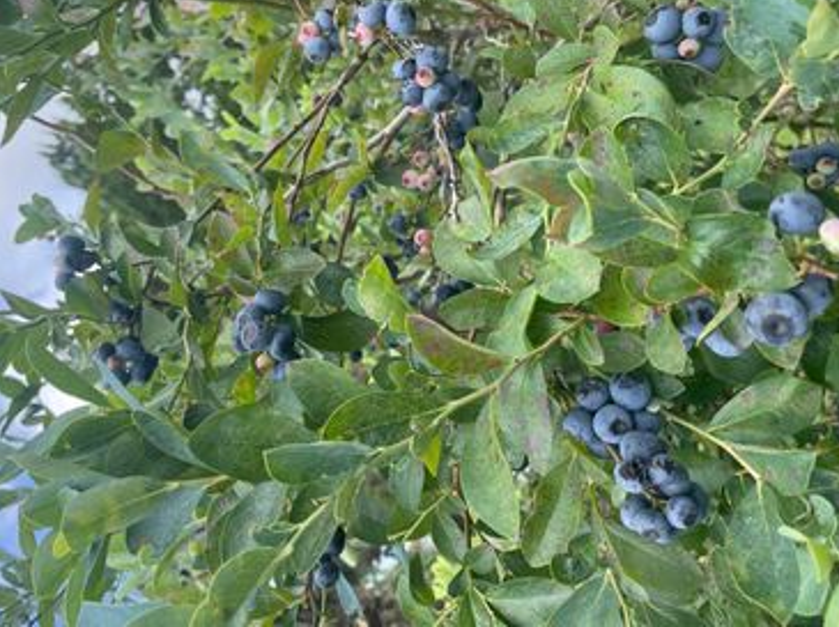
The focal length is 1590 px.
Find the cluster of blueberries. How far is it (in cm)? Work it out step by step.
Location: (635, 455)
Endpoints: (589, 377), (679, 531)
Apparent size = sqrt((679 - 589)^2 + (531 - 377)^2) = 178 px
Real size ≈ 5.5 cm
Distance = focal length * real size / apparent size = 1590 * 5.5 / 178 = 49.1 cm
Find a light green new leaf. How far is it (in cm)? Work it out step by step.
Location: (490, 476)
Endpoints: (481, 409), (499, 533)
Apparent size = sqrt((499 - 481)^2 + (533 - 409)^2) = 125 px
Real size ≈ 3.6 cm
Distance = focal length * real size / apparent size = 1590 * 3.6 / 125 = 45.8 cm
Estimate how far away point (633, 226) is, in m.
0.410
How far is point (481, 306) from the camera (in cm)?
48.0
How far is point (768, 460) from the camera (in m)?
0.453
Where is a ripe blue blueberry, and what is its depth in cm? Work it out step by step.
Location: (775, 320)
Endpoints: (745, 320), (807, 320)
Apparent size = 807 - 745 = 62 px
Real size ≈ 1.7 cm
Distance = focal length * real size / apparent size = 1590 * 1.7 / 62 = 43.6 cm
